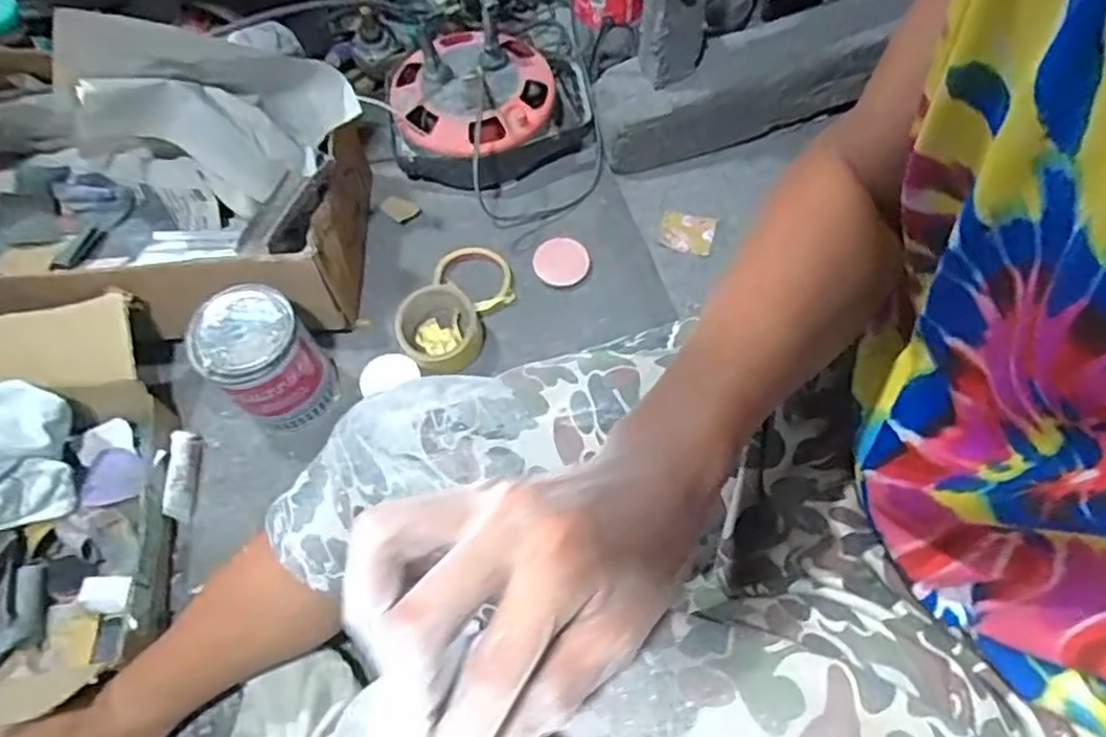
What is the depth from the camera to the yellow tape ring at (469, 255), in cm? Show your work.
Edges: (432, 280), (515, 280)
Actual size across the line of sight ≈ 9.9 cm
Apparent size = 515 − 432 = 83 px
Focal length ≈ 700 px
Distance from the camera = focal length × actual size ÷ apparent size = 700 × 9.9 ÷ 83 = 83.5 cm
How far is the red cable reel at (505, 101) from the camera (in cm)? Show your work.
Edges: (387, 98), (590, 98)
Actual size across the line of sight ≈ 25.8 cm
Apparent size = 590 − 387 = 203 px
Distance from the camera = focal length × actual size ÷ apparent size = 700 × 25.8 ÷ 203 = 89.0 cm
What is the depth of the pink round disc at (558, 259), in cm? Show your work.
Edges: (531, 262), (591, 262)
Actual size across the line of sight ≈ 7.3 cm
Apparent size = 591 − 531 = 60 px
Distance from the camera = focal length × actual size ÷ apparent size = 700 × 7.3 ÷ 60 = 85.2 cm
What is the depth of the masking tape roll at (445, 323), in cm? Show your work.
Edges: (394, 329), (485, 329)
Actual size across the line of sight ≈ 10.1 cm
Apparent size = 485 − 394 = 91 px
Distance from the camera = focal length × actual size ÷ apparent size = 700 × 10.1 ÷ 91 = 77.7 cm
